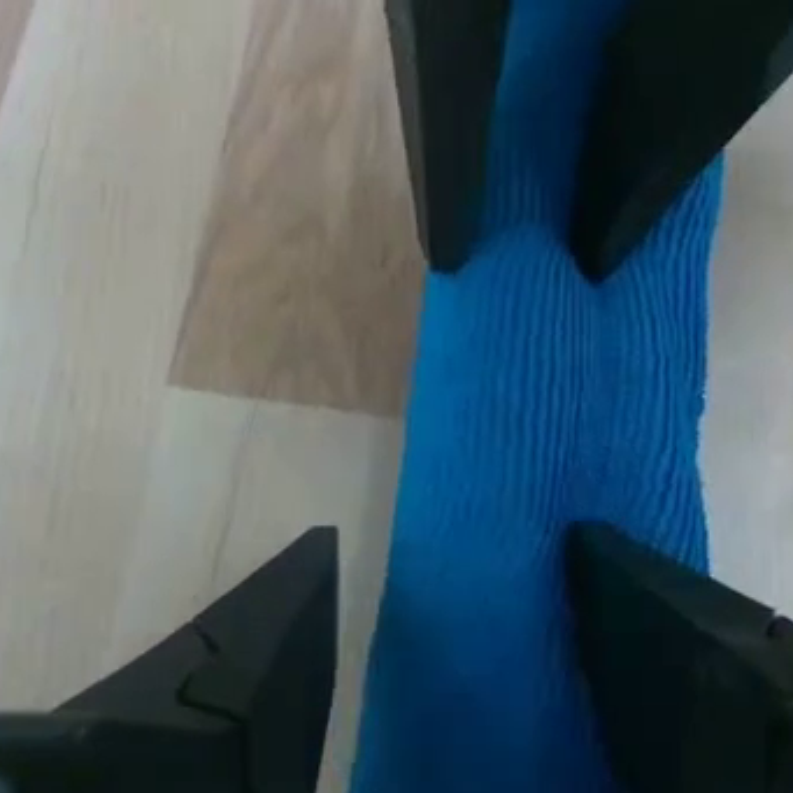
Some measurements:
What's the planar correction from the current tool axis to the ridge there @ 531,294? right 1.6 cm and up 3.2 cm
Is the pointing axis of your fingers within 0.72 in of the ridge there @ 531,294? nope
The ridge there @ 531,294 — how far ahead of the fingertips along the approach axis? ~2.8 cm
